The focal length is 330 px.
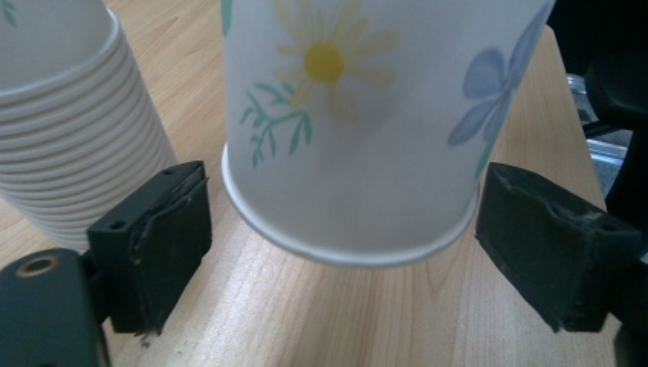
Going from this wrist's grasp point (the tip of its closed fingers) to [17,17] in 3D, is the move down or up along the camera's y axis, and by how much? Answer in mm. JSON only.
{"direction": "up", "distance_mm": 48}

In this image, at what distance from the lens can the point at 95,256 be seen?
2.63 inches

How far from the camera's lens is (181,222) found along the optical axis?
82 millimetres

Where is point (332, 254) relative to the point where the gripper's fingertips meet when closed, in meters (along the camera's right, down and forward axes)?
(-0.008, 0.016, -0.025)

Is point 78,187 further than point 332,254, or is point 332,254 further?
point 78,187

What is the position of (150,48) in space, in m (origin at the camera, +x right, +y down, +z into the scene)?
(-0.158, -0.124, 0.300)

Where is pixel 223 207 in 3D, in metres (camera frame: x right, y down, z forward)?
(-0.059, 0.014, 0.194)

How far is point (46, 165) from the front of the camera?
118 mm

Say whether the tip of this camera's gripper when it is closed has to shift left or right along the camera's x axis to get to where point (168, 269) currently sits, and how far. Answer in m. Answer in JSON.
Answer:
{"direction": "left", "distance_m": 0.046}

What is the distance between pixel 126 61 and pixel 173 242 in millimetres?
88

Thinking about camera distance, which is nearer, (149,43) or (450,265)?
(450,265)

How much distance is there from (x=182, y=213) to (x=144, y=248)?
0.016 m

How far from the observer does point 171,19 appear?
13.27 inches

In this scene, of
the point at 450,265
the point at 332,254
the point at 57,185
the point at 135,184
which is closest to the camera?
the point at 332,254

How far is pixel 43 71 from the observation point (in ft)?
0.332

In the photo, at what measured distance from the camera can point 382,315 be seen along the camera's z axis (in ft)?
0.523

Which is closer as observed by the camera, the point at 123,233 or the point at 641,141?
the point at 123,233

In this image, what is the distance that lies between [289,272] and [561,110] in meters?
0.257

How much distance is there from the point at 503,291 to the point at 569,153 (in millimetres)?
133

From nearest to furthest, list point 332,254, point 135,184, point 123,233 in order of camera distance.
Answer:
point 123,233 < point 332,254 < point 135,184

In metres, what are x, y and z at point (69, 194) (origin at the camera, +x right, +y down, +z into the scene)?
(-0.102, 0.004, 0.131)

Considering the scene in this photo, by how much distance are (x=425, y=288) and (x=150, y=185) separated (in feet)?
0.455

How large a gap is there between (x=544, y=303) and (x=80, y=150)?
15.3cm

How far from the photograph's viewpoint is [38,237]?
17.6 cm

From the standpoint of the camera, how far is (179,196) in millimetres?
83

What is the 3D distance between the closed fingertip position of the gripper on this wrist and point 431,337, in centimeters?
9.1

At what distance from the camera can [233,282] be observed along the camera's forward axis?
0.166m
